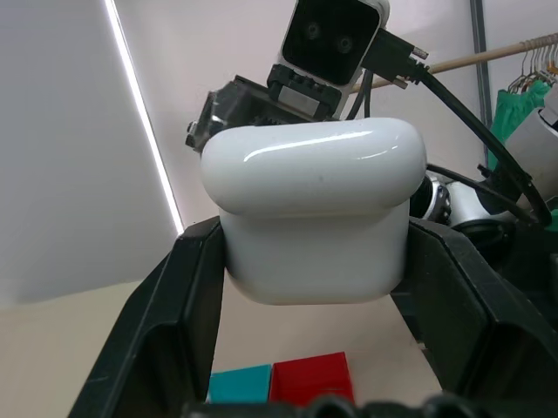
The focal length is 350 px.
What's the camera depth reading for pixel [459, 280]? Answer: about 2.6 inches
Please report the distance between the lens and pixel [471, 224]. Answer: about 11.6 inches
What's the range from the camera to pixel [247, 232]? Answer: about 3.5 inches
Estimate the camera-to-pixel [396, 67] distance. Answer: about 6.9 inches
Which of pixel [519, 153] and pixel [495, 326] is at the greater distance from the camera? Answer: pixel [519, 153]
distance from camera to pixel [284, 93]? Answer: about 6.4 inches
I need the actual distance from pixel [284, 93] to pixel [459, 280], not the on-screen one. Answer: about 4.9 inches
